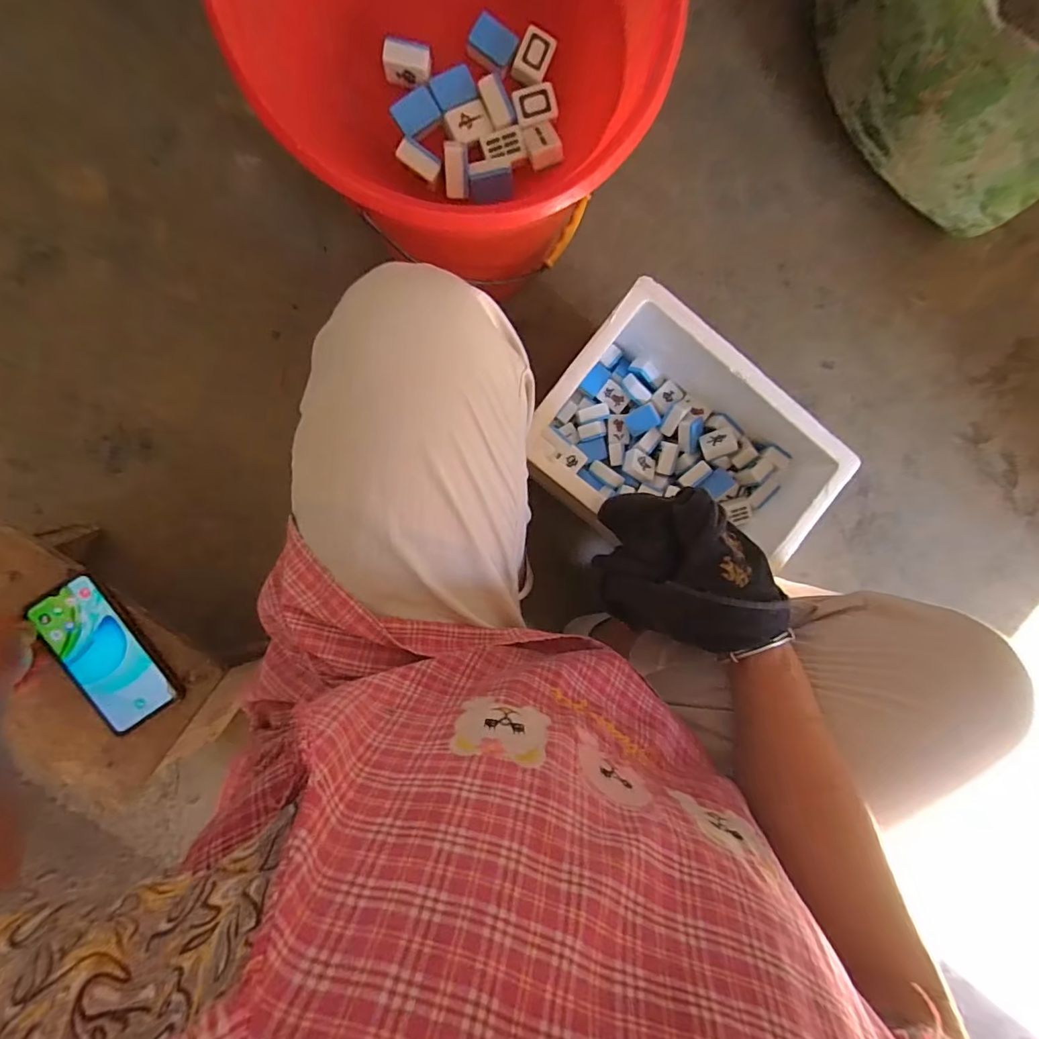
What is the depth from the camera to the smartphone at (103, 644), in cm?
52.6
